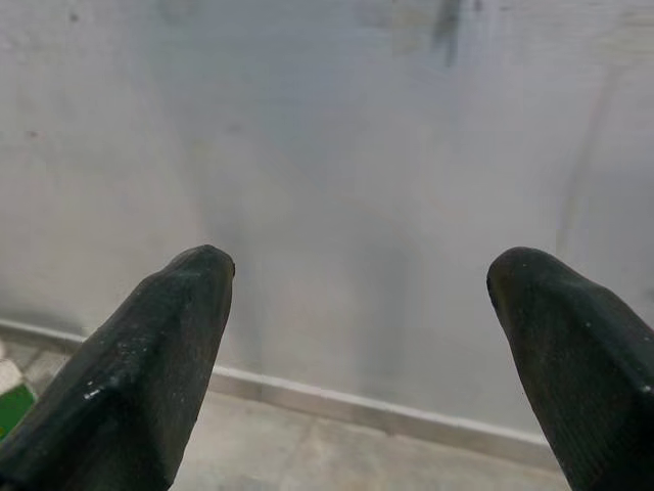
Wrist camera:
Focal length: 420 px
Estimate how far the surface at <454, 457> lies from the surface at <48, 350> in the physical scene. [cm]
about 109.1 cm
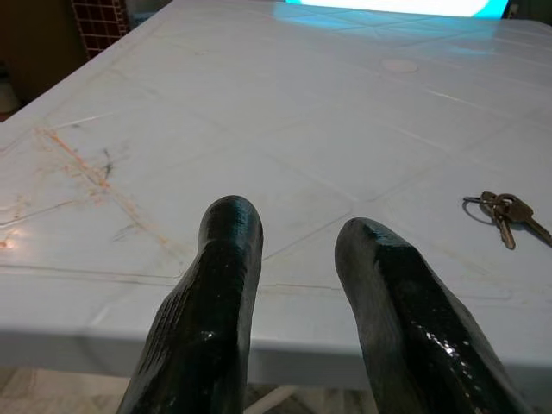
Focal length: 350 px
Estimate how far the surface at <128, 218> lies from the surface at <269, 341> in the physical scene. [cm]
about 12.2 cm
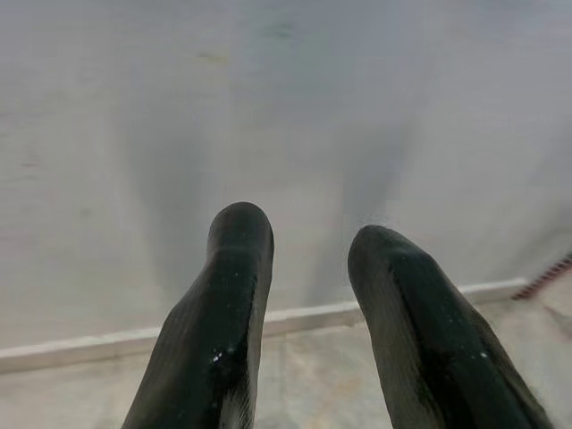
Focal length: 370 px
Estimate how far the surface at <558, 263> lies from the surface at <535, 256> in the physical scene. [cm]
about 8.7 cm
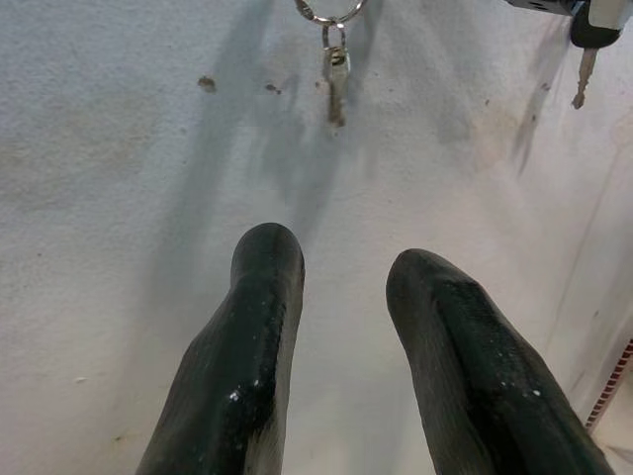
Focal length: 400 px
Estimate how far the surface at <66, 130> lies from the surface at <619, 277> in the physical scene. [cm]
about 79.2 cm
